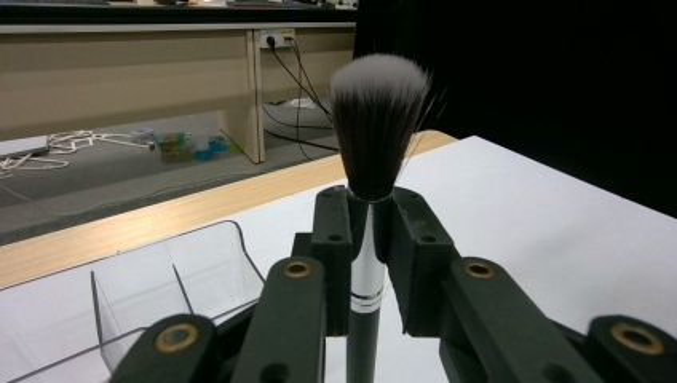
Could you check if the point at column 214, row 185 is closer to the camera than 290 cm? yes
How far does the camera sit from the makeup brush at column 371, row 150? about 8.5 cm
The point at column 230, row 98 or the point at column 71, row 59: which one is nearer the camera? the point at column 71, row 59
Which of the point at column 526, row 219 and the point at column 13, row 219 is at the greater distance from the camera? the point at column 13, row 219
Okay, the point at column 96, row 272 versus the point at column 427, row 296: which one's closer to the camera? the point at column 427, row 296
